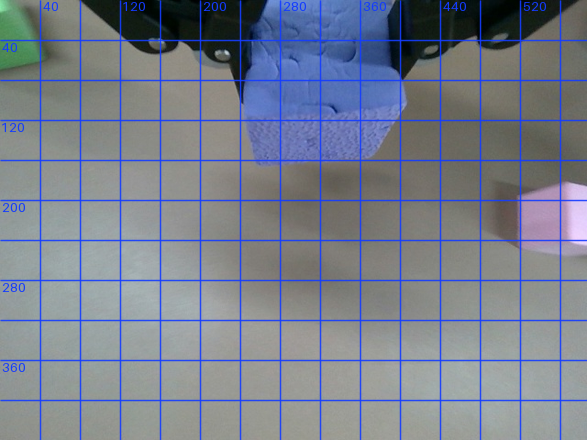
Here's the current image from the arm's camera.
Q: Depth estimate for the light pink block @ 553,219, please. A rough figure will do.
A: 0.35m.
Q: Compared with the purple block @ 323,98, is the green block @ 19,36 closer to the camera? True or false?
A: False.
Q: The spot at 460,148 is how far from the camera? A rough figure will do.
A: 0.39m.
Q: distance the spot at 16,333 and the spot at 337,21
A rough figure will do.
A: 0.32m.
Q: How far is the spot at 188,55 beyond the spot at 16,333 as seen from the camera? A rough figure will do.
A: 0.07m.
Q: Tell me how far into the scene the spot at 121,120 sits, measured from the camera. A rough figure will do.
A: 0.32m.
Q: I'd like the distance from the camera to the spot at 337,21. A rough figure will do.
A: 0.12m.
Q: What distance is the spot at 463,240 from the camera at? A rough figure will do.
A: 0.37m.
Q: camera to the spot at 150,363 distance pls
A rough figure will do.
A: 0.29m.
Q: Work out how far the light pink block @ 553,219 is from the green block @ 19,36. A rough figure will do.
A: 0.51m.
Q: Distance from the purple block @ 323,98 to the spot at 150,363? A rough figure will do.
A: 0.27m.
